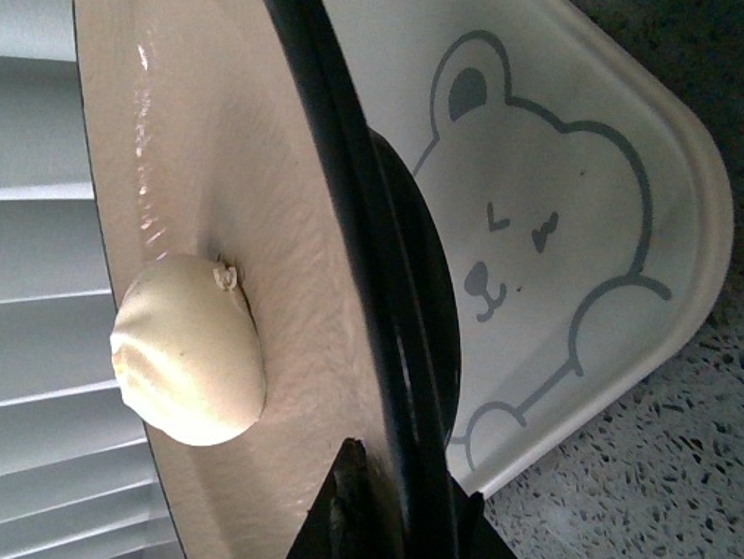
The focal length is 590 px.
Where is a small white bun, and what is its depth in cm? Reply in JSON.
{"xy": [183, 340], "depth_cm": 15.6}
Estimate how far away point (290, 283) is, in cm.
14.1
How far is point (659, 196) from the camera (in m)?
0.113
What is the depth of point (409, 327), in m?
0.060
